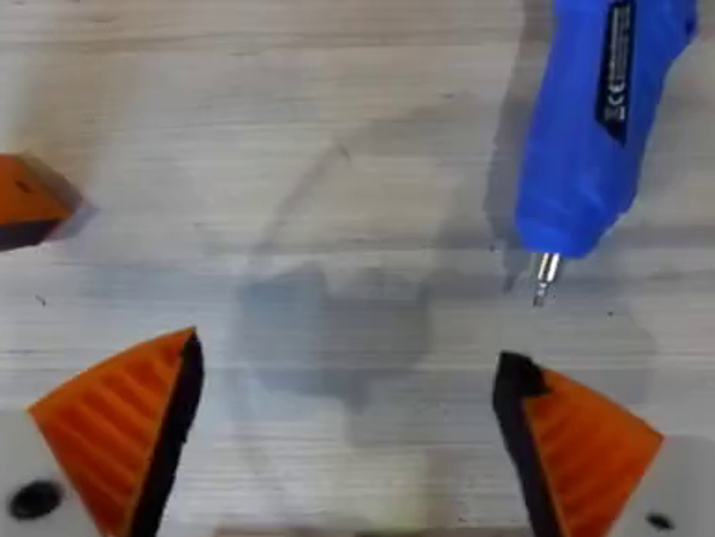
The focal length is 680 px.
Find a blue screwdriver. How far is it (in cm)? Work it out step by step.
Position in the image: (591, 121)
Opposite edges: (527, 133), (642, 157)
Apparent span = sqrt((642 - 527)^2 + (157 - 133)^2) = 117 px
Actual span: about 4.4 cm
Distance from the camera = focal length * actual span / apparent span = 680 * 4.4 / 117 = 25.6 cm
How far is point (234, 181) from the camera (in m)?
0.311
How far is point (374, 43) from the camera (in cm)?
29.5
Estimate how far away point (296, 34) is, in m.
0.296
